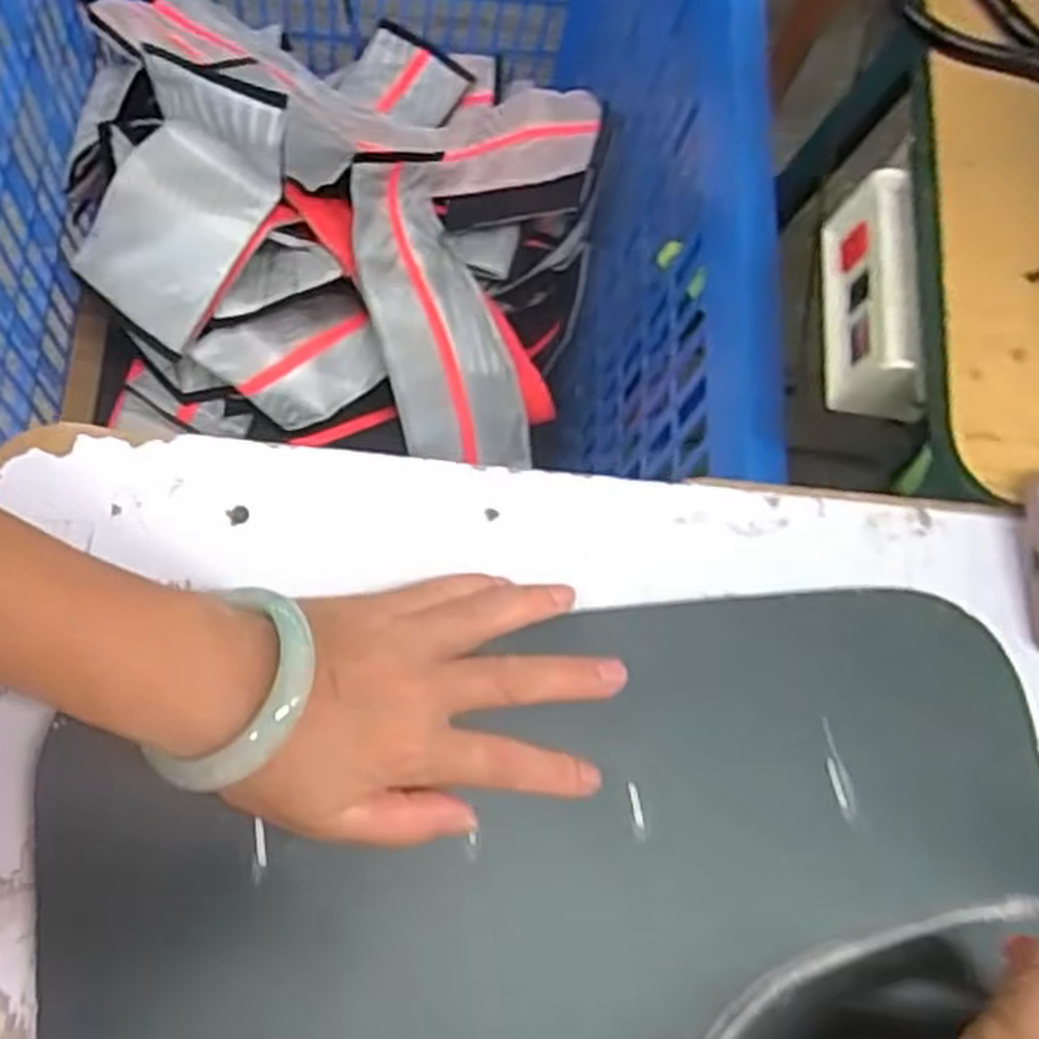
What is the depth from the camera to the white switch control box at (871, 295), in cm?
46.3
